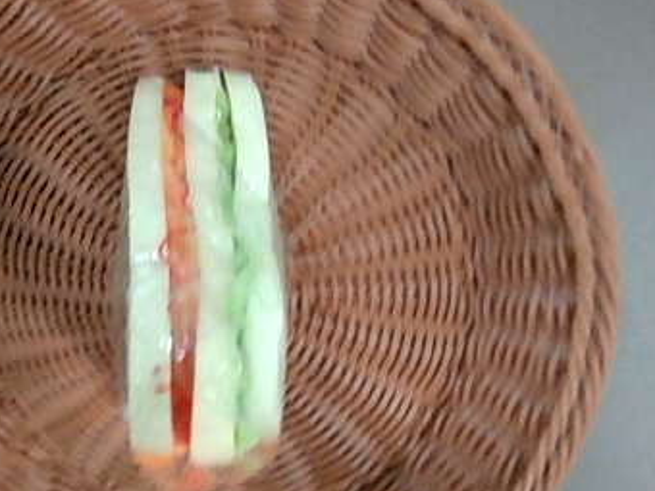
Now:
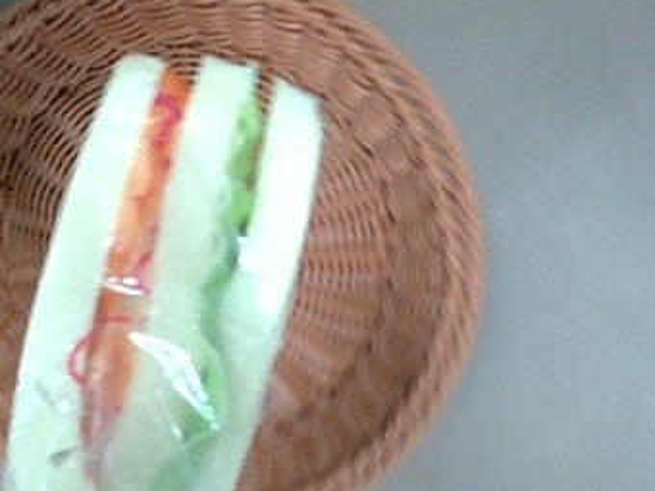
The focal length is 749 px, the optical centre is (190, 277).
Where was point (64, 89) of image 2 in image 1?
[25, 110]
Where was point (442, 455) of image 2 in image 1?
[567, 483]
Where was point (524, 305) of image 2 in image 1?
[640, 280]
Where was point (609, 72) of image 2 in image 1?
out of view
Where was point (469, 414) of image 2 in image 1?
[593, 427]
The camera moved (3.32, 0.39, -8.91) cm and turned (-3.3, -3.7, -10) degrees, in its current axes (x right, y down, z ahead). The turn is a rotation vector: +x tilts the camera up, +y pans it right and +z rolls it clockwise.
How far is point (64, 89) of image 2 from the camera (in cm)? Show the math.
Match in image 1: (25, 110)
Lens distortion: small
Corrected for the turn = (25, 110) rotated by (3.3, 3.7, 10) degrees = (108, 44)
Shift in y = 44 - 89 = -45 px
Pixels from centre = 44 - 277 = -233 px
Depth = (focal length * move down - pixels from centre * move ahead) / shift = (749 * 0.39 - (-233) * (-8.91)) / (-45) = (292.11 - 2076.03) / (-45) = -1783.92 / (-45) = 39.6 cm
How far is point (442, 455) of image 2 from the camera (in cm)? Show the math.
Match in image 1: (567, 483)
Lens distortion: small
Corrected for the turn = (567, 483) rotated by (3.3, 3.7, 10) degrees = (583, 511)
Shift in x = 583 - 442 = 141 px
Pixels from centre = 583 - 190 = 393 px
Depth = (focal length * move right - pixels from centre * move ahead) / shift = (749 * 3.32 - 393 * (-8.91)) / 141 = (2486.68 - (-3501.63)) / 141 = 5988.31 / 141 = 42.5 cm
